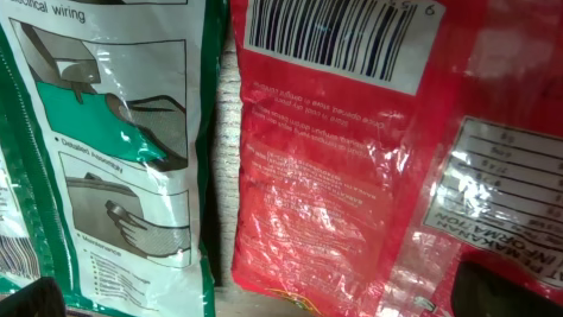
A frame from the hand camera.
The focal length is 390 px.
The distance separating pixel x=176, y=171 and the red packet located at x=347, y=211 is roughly 0.053 m.
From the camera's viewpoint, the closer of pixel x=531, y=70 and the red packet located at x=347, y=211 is pixel x=531, y=70.
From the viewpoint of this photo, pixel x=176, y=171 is 0.119 m away.
